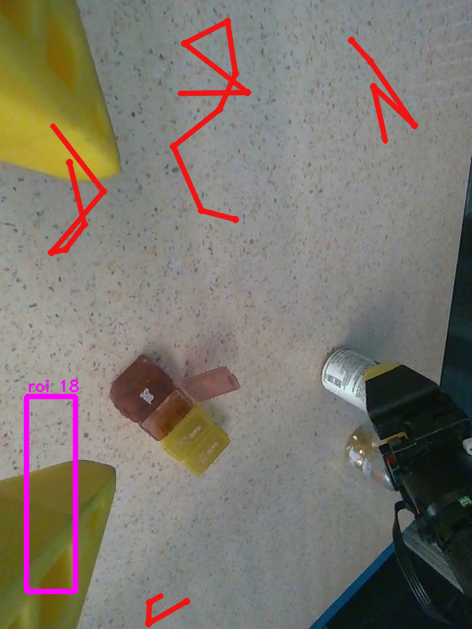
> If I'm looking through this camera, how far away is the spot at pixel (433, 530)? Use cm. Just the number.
25.9
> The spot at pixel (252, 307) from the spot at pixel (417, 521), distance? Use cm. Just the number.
20.2
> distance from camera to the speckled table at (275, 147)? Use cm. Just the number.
29.6
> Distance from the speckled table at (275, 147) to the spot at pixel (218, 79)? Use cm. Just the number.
6.6
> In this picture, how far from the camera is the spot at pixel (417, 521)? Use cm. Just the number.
27.1
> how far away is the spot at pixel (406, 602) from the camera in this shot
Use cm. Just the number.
68.1
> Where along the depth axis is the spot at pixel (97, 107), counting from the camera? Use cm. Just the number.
7.8
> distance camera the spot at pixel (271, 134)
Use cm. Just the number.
29.1
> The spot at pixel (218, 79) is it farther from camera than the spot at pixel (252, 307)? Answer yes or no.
no
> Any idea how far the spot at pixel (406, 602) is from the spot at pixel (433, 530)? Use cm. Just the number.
58.7
